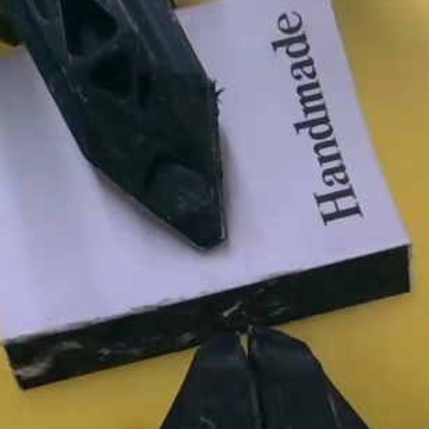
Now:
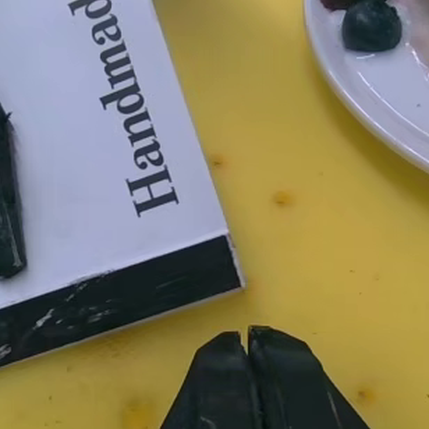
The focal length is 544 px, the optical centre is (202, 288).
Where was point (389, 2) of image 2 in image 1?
out of view
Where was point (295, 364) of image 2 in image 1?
on the gripper
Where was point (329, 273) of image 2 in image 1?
out of view
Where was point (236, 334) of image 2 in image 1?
on the gripper
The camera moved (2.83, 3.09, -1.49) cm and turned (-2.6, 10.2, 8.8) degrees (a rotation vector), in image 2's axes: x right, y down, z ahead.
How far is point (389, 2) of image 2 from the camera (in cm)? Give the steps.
In image 1: out of view, so can't triangulate
Depth ≈ 13.3 cm
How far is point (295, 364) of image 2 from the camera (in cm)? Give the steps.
In image 1: it moves with the camera, so can't triangulate
Depth ≈ 8.2 cm
